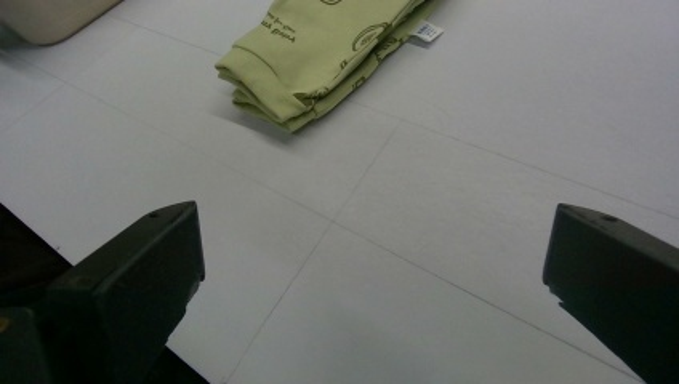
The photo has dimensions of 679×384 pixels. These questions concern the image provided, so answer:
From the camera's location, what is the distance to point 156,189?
0.810 ft

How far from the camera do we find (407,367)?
0.170m

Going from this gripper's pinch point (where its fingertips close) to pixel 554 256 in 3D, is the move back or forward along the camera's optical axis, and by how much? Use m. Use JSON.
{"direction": "back", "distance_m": 0.023}

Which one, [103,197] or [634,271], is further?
[103,197]

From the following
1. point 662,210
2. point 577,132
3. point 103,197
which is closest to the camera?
point 662,210

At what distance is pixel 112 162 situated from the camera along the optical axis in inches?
10.48

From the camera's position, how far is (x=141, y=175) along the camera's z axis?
256mm

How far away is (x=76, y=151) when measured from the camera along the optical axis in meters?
0.277

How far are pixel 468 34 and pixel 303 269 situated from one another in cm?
23.2

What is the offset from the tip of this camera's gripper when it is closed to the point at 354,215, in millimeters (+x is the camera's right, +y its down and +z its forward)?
(1, 8, 103)

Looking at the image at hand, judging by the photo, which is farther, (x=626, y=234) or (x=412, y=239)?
(x=412, y=239)

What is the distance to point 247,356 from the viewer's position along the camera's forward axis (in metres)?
0.182

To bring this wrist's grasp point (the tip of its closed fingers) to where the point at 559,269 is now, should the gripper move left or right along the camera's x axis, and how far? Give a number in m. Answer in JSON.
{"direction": "right", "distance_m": 0.047}

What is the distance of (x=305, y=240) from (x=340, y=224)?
2.3cm

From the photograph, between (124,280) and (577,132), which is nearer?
(124,280)

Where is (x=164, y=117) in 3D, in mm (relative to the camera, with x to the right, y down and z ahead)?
(-143, -61, 284)

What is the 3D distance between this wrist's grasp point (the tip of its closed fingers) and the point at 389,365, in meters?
0.100

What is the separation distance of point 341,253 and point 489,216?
3.50 inches

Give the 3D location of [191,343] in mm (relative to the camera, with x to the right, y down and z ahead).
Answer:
(-81, 83, 189)

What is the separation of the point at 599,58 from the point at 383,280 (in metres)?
0.230

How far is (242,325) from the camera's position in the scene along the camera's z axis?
0.625 feet

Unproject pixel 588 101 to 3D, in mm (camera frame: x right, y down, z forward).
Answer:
(170, -61, 235)

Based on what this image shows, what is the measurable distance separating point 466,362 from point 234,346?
0.119m

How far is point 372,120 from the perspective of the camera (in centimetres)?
25.2

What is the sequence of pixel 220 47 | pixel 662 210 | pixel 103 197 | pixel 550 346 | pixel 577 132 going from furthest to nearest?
1. pixel 220 47
2. pixel 103 197
3. pixel 577 132
4. pixel 662 210
5. pixel 550 346

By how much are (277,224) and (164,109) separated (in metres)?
0.156

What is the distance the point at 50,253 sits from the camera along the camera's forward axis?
0.237 meters
